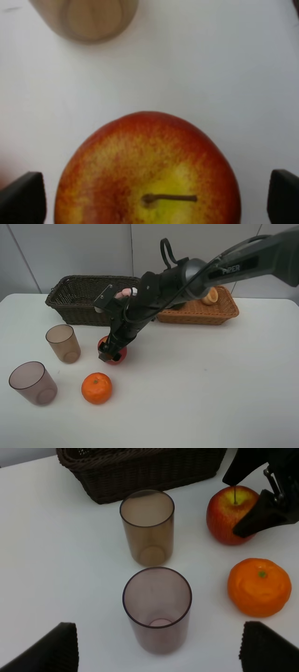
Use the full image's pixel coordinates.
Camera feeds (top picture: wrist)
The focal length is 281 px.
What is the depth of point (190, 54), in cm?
18.3
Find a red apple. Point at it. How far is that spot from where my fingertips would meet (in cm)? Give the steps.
Where the fingertips would meet: at (159, 186), depth ≈ 12.0 cm
Red apple: at (147, 173), depth ≈ 10.4 cm
Forward = object depth - fingertip depth = 10.4 - 12.0 = -1.6 cm
Right of the fingertips ≈ -0.5 cm
Down from the fingertips ≈ -0.9 cm
Straight-line distance = √(forward² + right² + down²) = √((-1.6)² + (-0.5)² + (-0.9)²) = 1.9 cm
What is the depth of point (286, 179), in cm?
10.9
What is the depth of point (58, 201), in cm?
10.3
